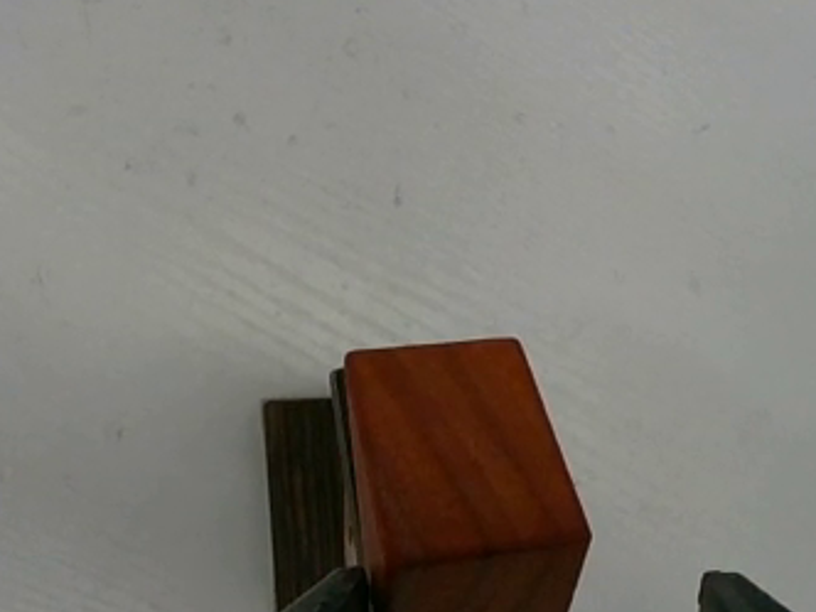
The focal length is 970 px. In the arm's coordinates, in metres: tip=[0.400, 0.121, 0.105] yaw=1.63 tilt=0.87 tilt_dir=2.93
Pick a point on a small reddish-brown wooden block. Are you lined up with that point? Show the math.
Small reddish-brown wooden block: pixel (475, 537)
Going straight down, the gripper lands at: (544, 569)
Error right in the picture ≈ -0.014 m
Error up in the picture ≈ 0.007 m
Picture right, in the arm's axes = (cos(yaw), sin(yaw)) = (cos(1.63), sin(1.63)) = (-0.059, 0.998)
Picture up, in the arm's axes = (-sin(yaw), cos(yaw)) = (-0.998, -0.059)
Move = error right × picture right + error up × picture up = -0.014 × (-0.059, 0.998) + 0.007 × (-0.998, -0.059) = (-0.006, -0.014) m
New position = tip + move = (0.400, 0.121) + (-0.006, -0.014) = (0.394, 0.107) m
Length of the move = √((-0.006)² + (-0.014)²) = 0.015 m
Lined up (within 0.02 m)? 0.015 < 0.02, so yes
